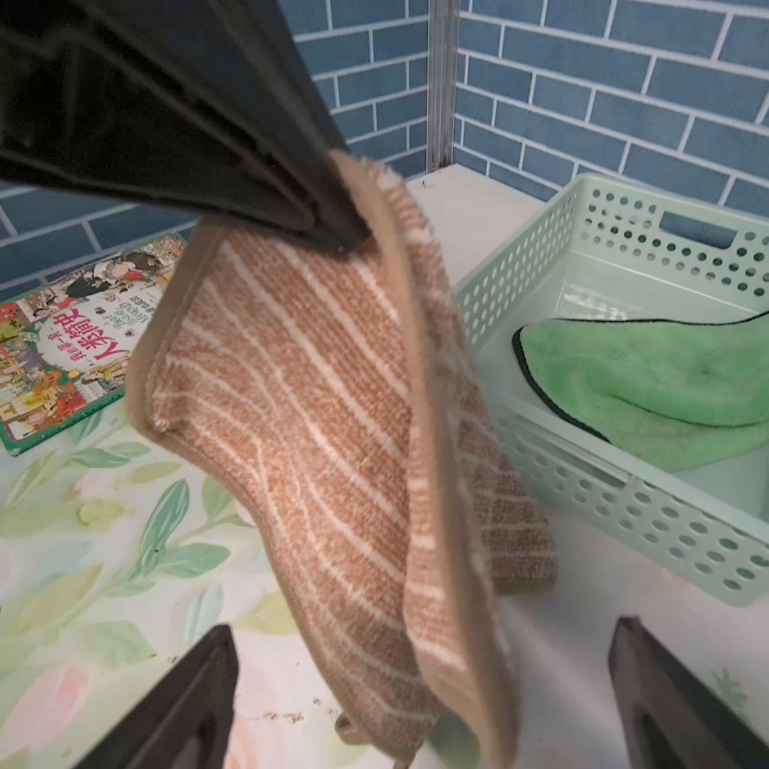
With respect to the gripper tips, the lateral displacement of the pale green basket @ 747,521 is one hundred sixty-five millimetres right.
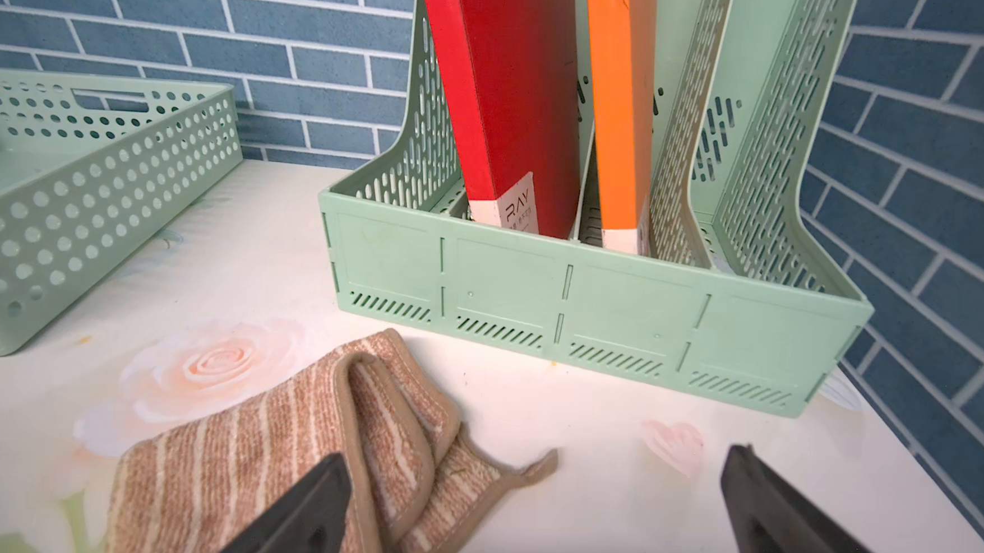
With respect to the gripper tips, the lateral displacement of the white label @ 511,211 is ten millimetres left.
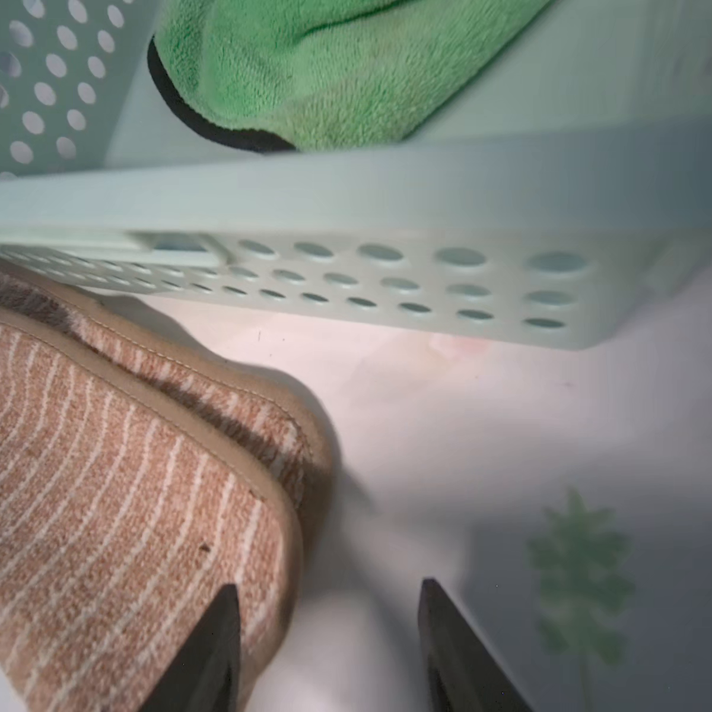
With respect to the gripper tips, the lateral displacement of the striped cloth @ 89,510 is eighty-five millimetres left.
